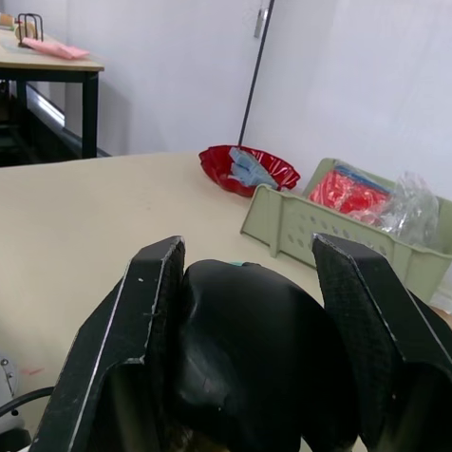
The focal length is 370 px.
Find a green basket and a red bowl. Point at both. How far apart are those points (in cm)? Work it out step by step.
Green basket: pixel (354, 222), depth ≈ 51.8 cm
Red bowl: pixel (219, 168), depth ≈ 85.4 cm
Gap in the image plane ≈ 22.3 cm
Depth gap = 85.4 - 51.8 = 33.6 cm
Straight-line distance = √(gap in the image plane² + depth gap²) = √(22.3² + 33.6²) = 40.3 cm
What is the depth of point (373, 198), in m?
0.645
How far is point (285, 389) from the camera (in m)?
0.065
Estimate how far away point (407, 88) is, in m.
0.723
